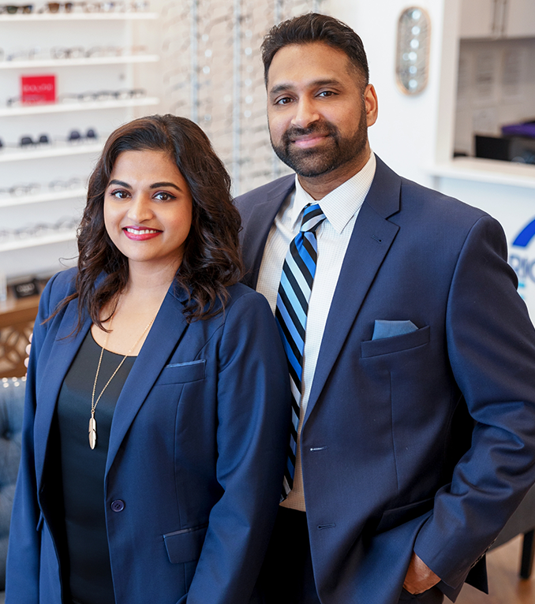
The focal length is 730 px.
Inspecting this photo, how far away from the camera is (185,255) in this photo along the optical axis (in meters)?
1.56

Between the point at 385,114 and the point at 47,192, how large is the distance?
2.16 metres

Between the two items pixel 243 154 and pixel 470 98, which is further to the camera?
pixel 470 98

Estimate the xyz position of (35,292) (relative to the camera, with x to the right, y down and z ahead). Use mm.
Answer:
(-1273, -54, 4003)

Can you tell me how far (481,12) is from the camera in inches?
226

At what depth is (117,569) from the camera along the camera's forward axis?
59.0 inches

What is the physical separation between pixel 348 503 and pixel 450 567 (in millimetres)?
235

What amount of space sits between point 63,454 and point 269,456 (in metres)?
0.46

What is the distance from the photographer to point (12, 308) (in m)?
3.78

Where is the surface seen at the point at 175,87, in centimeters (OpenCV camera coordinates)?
(-57, -134, 456)

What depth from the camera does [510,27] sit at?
6.07 metres

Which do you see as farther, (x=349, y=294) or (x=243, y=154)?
(x=243, y=154)

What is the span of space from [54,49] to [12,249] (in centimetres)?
114

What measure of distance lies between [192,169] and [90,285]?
37 centimetres

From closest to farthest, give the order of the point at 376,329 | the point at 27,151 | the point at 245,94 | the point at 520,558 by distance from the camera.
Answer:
1. the point at 376,329
2. the point at 520,558
3. the point at 27,151
4. the point at 245,94

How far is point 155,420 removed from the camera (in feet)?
4.70

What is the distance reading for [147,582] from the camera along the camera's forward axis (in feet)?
4.94

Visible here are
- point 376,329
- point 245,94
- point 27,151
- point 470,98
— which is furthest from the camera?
point 470,98

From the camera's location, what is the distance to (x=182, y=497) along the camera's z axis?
4.86ft

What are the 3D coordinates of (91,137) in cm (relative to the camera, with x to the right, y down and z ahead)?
(-102, -95, 424)

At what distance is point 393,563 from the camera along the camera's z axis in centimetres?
149

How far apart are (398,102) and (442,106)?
1.02ft

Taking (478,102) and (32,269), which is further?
(478,102)
